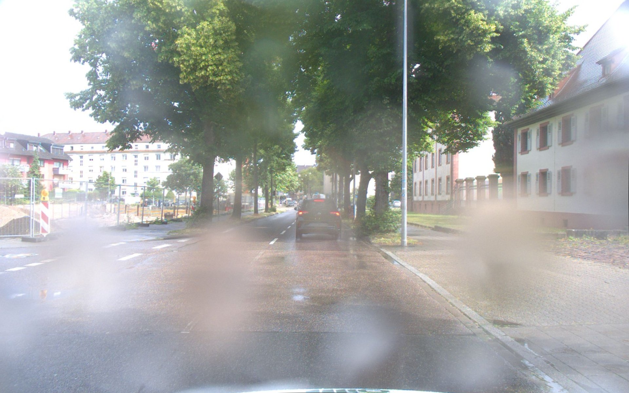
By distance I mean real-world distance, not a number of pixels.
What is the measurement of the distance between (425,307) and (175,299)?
144 inches

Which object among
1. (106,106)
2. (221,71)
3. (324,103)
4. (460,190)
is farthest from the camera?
(460,190)

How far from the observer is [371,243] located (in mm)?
18274

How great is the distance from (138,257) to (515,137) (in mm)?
33367

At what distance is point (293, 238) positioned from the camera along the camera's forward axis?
20.0 metres

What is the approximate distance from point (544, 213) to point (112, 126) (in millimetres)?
27156

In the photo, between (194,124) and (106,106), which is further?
(194,124)

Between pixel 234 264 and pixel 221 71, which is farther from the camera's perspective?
pixel 221 71

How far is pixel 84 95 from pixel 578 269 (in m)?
24.3

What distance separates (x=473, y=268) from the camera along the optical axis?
10.9m

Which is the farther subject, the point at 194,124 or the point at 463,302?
the point at 194,124

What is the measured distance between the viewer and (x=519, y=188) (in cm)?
3911

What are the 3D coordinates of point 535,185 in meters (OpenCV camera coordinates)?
(14.82, -0.53, 36.27)

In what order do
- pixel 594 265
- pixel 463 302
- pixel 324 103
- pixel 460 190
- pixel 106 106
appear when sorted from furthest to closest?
pixel 460 190, pixel 324 103, pixel 106 106, pixel 594 265, pixel 463 302

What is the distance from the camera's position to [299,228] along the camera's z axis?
19678 millimetres

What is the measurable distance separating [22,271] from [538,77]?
18.1 metres

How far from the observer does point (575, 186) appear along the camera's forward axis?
3089 centimetres

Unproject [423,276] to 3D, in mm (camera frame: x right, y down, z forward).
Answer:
(1981, 1508, 10106)

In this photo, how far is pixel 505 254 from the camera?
13.6 metres

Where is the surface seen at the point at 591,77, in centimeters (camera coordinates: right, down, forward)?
(1608, -656, 3132)

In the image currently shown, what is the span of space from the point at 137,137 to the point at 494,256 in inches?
812

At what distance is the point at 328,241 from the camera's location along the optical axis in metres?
19.6

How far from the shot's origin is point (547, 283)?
8963 millimetres
